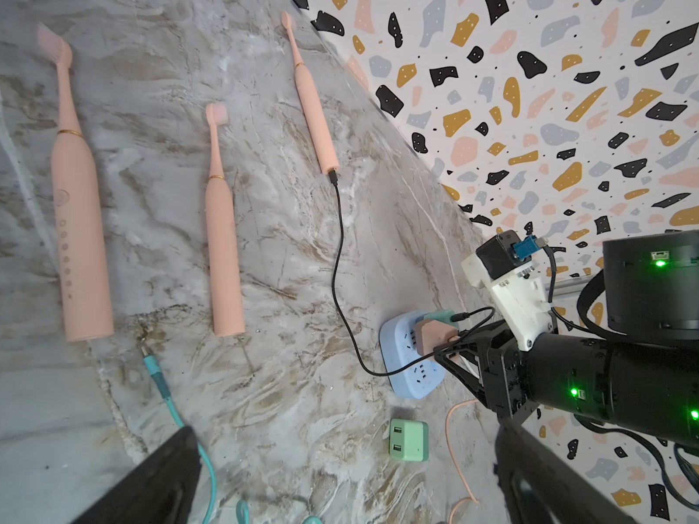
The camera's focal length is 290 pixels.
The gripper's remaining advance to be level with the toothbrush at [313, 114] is 14 inches.
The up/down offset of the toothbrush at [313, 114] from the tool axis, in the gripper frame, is 3 inches up.
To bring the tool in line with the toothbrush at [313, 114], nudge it left.
